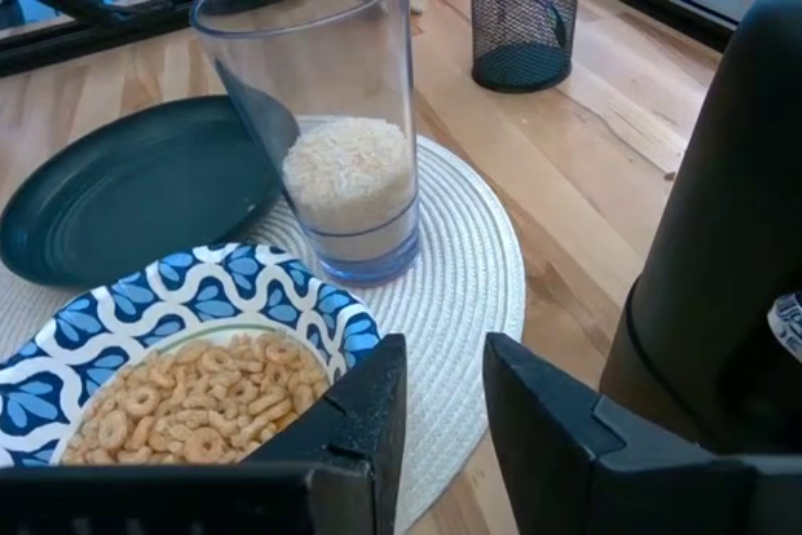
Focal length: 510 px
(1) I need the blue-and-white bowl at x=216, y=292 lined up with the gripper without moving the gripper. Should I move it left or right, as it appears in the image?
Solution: right
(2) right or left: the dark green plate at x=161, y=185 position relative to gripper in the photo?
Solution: left
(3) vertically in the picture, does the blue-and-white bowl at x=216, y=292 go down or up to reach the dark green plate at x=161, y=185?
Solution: up
